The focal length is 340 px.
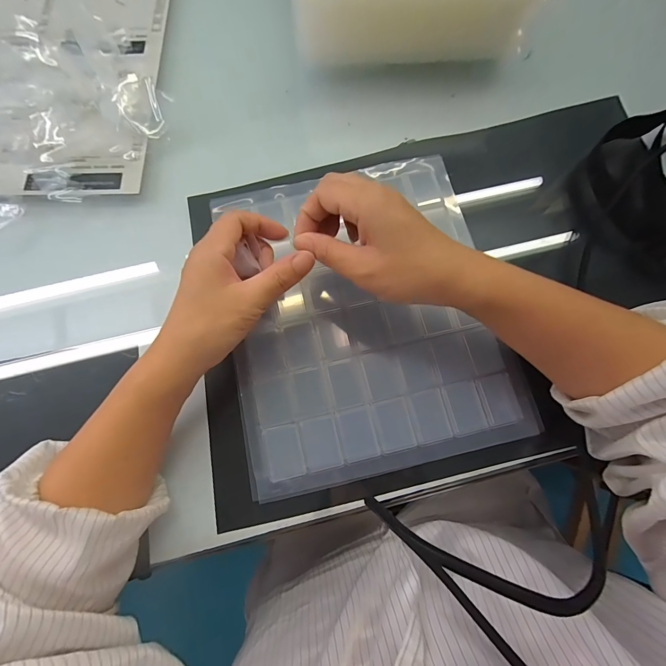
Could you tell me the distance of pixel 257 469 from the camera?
0.886 ft

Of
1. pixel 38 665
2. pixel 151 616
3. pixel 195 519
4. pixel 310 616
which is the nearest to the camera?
pixel 38 665

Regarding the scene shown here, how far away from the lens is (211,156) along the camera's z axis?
1.334ft

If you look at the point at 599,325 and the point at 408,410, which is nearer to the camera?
the point at 599,325

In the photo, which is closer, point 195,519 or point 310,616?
point 310,616

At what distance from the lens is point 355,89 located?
424 mm

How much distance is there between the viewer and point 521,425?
278mm

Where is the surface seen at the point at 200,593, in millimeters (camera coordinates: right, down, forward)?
(-141, 278, 357)

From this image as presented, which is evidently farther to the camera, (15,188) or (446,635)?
(15,188)

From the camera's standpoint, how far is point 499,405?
0.922 feet

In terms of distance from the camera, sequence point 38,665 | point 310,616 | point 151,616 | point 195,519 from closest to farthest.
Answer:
point 38,665
point 310,616
point 195,519
point 151,616

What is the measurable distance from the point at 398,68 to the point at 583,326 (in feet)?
1.230

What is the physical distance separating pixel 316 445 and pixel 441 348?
0.134 m

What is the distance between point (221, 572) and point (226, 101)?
0.554 metres

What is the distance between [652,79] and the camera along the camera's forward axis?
2.059ft

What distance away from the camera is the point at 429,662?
17.1 cm

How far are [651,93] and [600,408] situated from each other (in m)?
0.780

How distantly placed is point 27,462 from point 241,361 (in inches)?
6.12

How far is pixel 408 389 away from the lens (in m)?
0.283

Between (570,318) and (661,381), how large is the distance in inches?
2.32

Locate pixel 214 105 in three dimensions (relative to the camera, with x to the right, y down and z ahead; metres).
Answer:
(-0.140, -0.268, 0.396)

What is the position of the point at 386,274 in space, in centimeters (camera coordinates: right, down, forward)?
(3.4, -3.7, 21.5)

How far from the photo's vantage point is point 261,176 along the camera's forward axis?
440 millimetres
